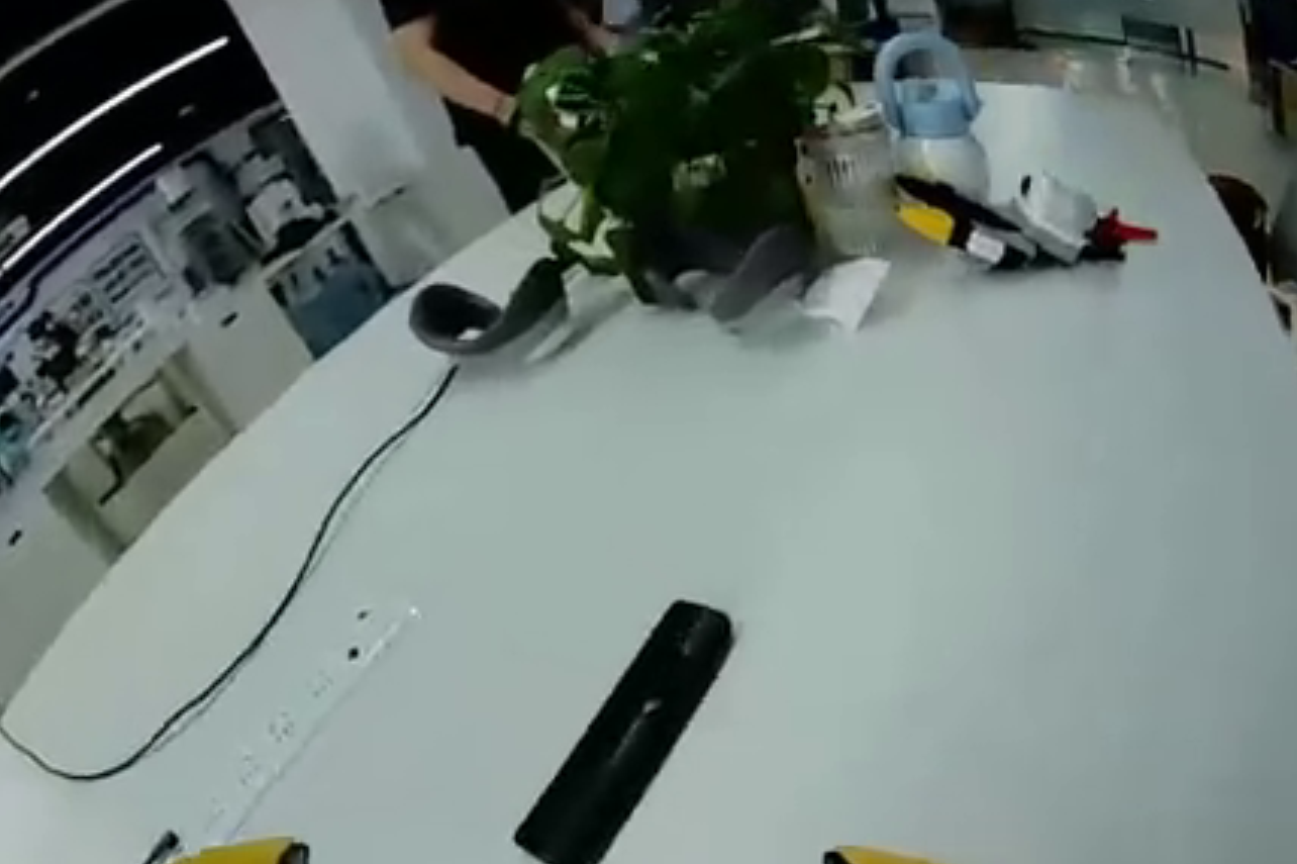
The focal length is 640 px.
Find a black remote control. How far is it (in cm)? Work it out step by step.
Position in the image: (650, 707)
Opposite edges: (599, 714), (664, 759)
Span in pixels = √((664 - 599)² + (759 - 714)²) = 79 px
True span ≈ 3.7 cm
Depth = focal length · true span / span in pixels = 640 · 3.7 / 79 = 30.0 cm
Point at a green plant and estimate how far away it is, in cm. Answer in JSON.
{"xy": [677, 131], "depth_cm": 46.9}
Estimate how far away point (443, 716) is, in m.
0.347
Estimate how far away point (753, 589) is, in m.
0.327
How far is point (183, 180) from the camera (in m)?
3.099
